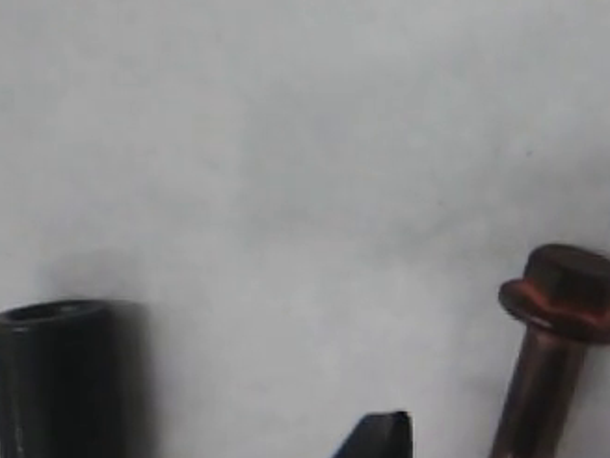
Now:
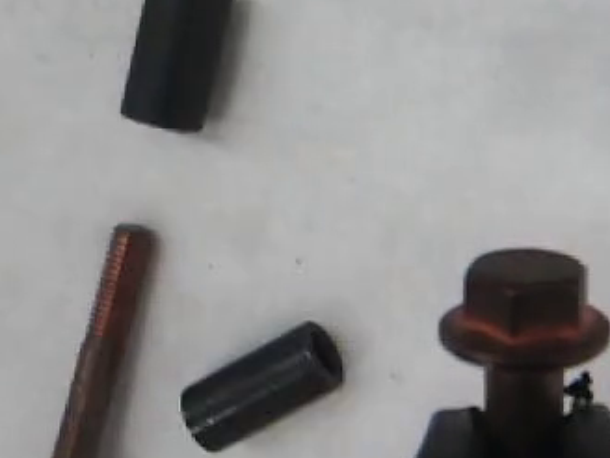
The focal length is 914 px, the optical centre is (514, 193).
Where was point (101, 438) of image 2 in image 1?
out of view
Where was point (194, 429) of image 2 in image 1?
out of view
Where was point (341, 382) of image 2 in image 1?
out of view
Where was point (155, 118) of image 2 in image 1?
out of view
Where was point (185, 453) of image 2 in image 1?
out of view
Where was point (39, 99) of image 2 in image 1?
out of view
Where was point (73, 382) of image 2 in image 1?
out of view
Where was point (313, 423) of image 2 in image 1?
out of view
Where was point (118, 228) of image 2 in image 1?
out of view
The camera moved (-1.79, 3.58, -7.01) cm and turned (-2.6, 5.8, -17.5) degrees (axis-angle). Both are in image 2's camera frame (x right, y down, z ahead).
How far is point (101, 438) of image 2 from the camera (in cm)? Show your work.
In image 1: out of view, so can't triangulate
Depth by eye ≈ 23.1 cm
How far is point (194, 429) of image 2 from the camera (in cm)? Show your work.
In image 1: out of view, so can't triangulate
Depth by eye ≈ 21.6 cm
